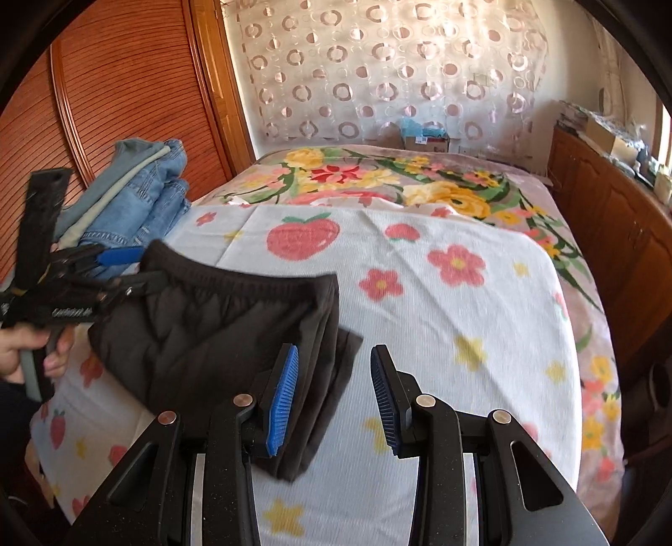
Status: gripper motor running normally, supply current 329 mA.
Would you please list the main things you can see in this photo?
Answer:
I can see a bed with floral bedding, dark folded clothing, a stack of jeans, black grippers with blue pads, a patterned curtain, and wooden cabinets.
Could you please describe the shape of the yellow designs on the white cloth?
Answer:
The yellow designs on the white cloth are star-shaped.
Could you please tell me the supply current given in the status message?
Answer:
The supply current is 329 mA.
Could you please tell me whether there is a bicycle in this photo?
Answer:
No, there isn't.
Between the surface at (x=374, y=444) and the strawberry towel at (x=441, y=294), what's the distance (inches)?
Answer:
Looks like 4.9 inches.
Compare the surface at (x=302, y=199) with the surface at (x=494, y=259): which one is closer to the camera?
Answer:
That's the surface at (x=494, y=259).
Need to know the nearer one: the strawberry towel at (x=441, y=294) or the surface at (x=402, y=434).
Answer:
It looks like the surface at (x=402, y=434) is nearer.
